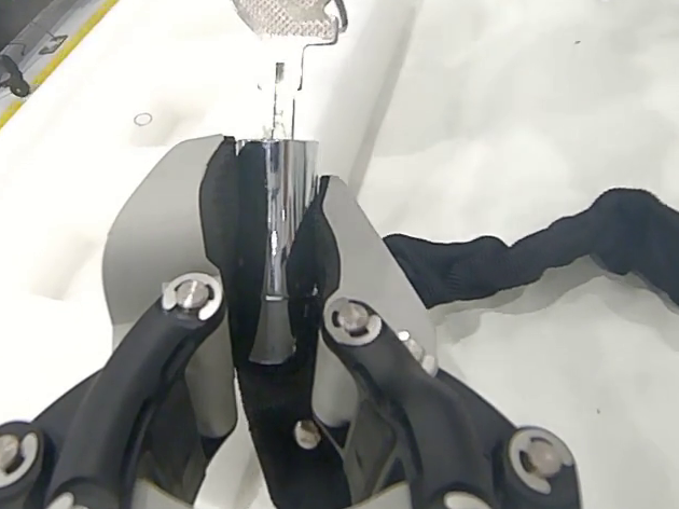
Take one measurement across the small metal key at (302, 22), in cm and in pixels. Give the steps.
Real size ~ 2.1 cm
Endpoints: (254, 33), (346, 14)
Size in pixels = sqrt((346 - 254)**2 + (33 - 14)**2) = 94 px
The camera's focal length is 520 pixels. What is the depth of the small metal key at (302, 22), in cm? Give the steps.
Distance = focal length * real size / size in pixels = 520 * 2.1 / 94 = 11.6 cm
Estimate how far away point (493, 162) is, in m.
0.230
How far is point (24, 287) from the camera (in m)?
0.235
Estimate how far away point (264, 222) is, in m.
0.109
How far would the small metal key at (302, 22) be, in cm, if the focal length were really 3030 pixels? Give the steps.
Distance = focal length * real size / size in pixels = 3030 * 2.1 / 94 = 67.7 cm
